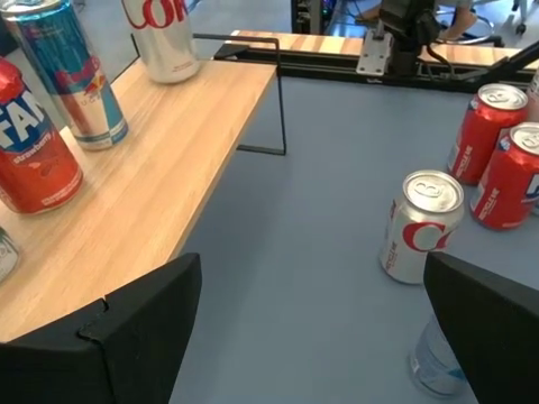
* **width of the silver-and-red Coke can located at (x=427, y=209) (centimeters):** 6
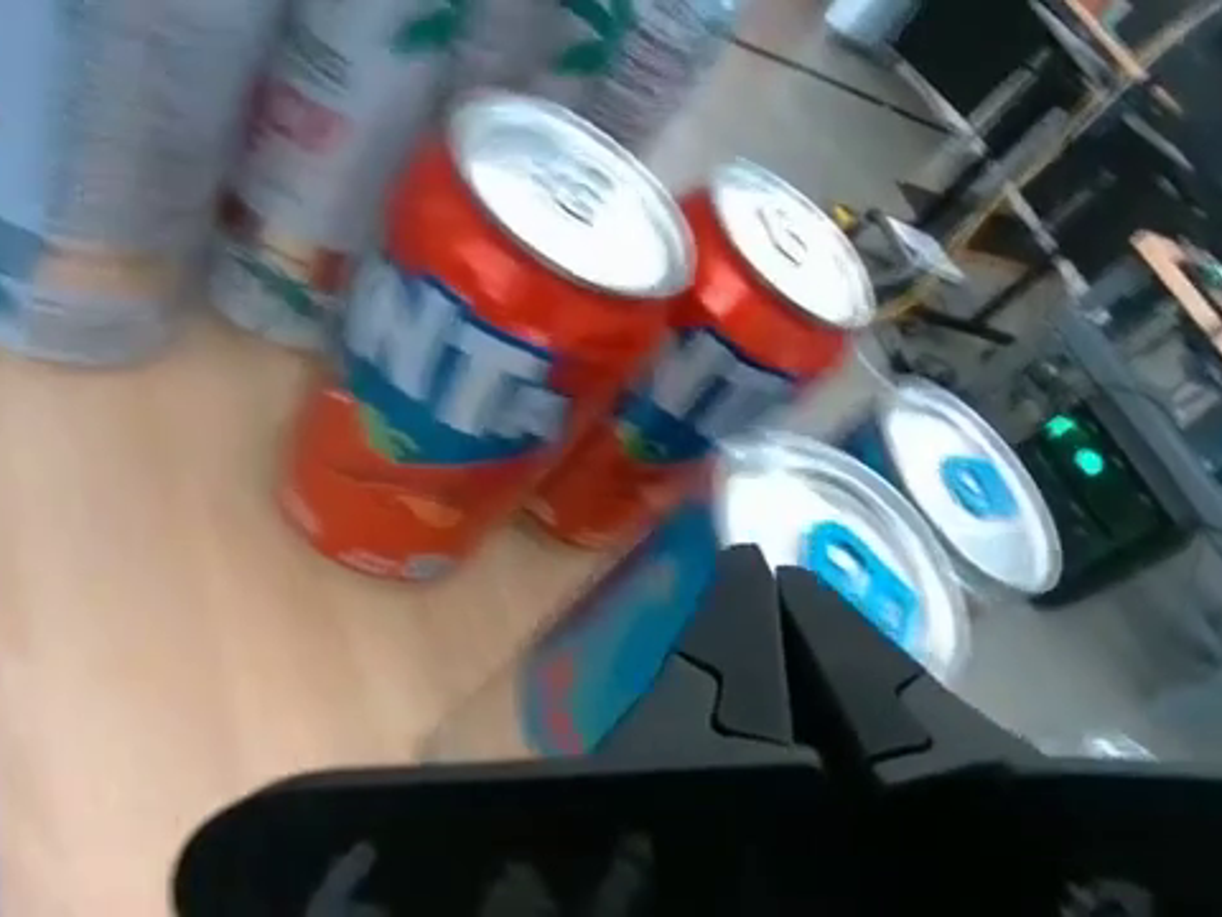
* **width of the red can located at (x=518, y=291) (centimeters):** 6
